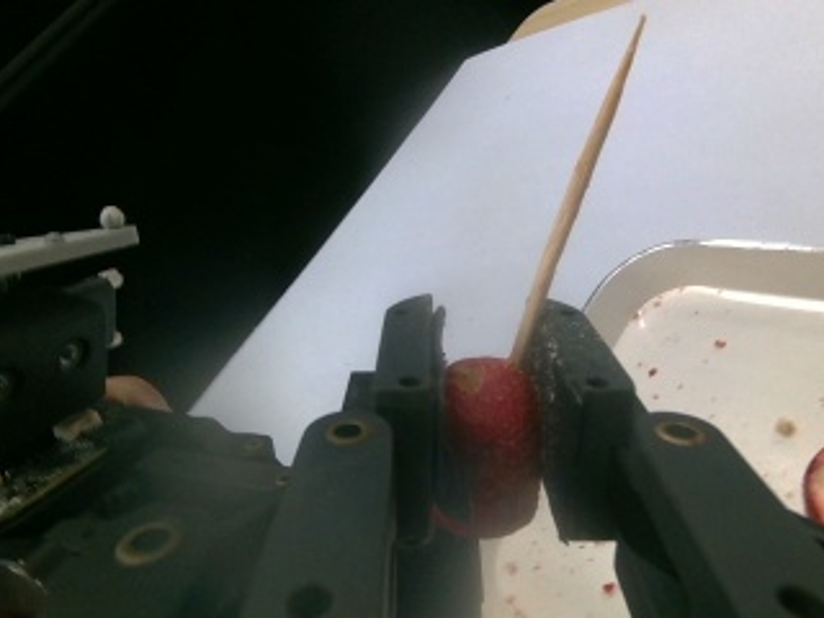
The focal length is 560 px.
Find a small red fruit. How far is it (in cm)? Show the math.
Location: (493, 418)
Opposite edges: (485, 537), (497, 360)
Span in the image = sqrt((497 - 485)^2 + (537 - 360)^2) = 177 px
Actual span: about 2.9 cm
Distance from the camera = focal length * actual span / span in the image = 560 * 2.9 / 177 = 9.2 cm
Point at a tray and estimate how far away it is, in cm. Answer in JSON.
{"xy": [804, 343], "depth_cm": 16.7}
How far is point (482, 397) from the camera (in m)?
0.089
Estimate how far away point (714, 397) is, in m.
0.175
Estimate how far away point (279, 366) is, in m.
0.408
